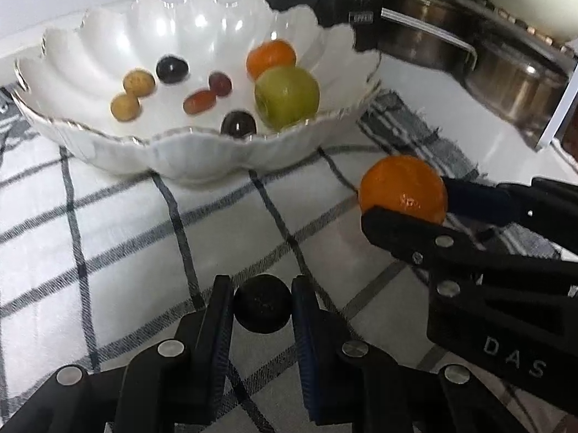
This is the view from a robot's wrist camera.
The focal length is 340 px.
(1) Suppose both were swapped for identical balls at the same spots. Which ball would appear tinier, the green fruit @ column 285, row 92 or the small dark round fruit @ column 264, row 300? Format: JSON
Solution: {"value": "the green fruit"}
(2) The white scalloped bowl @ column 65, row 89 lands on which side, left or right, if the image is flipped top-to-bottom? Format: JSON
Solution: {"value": "left"}
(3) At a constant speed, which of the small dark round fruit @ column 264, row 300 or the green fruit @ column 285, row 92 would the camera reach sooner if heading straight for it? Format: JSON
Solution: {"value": "the small dark round fruit"}
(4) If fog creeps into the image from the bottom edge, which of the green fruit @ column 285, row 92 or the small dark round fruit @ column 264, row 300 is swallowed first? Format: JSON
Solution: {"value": "the small dark round fruit"}
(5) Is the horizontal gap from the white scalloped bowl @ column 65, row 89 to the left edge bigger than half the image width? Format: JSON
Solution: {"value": "no"}
